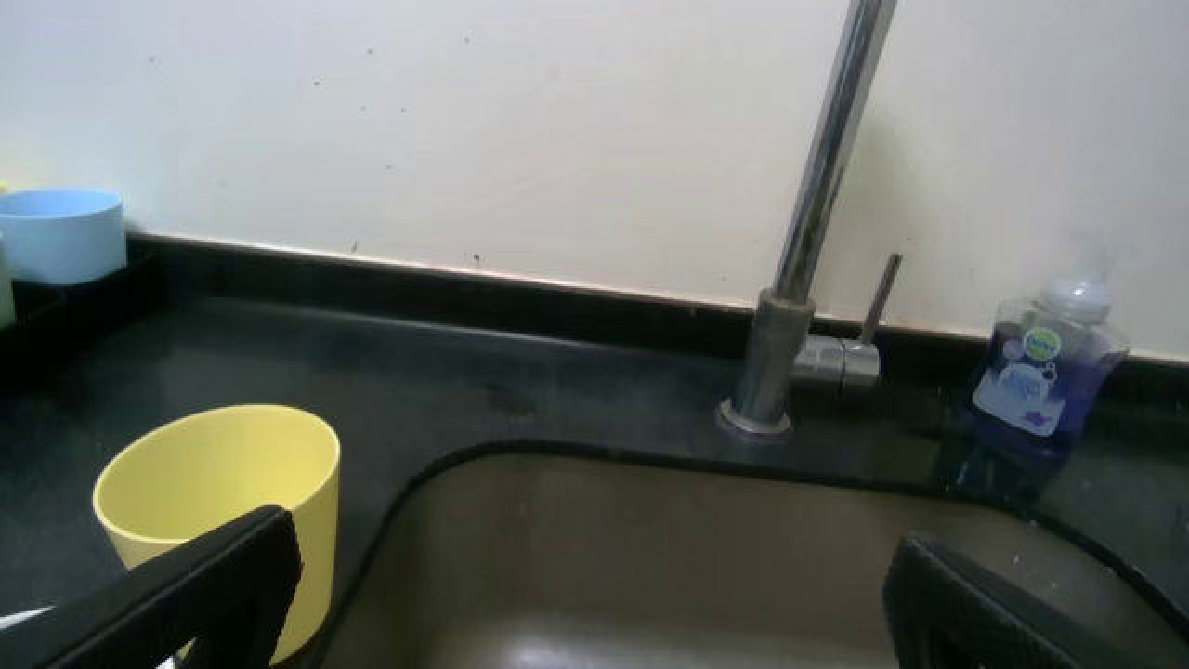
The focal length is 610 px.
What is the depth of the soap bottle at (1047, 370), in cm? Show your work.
Physical size ≈ 13.1 cm
Edges: (1018, 451), (1081, 276)
Apparent size = √((1081 − 1018)² + (451 − 276)²) = 186 px
Distance = focal length × physical size / apparent size = 610 × 13.1 / 186 = 43.0 cm
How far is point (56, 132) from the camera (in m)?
0.470
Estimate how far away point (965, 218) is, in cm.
47.8
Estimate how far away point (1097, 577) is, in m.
0.366
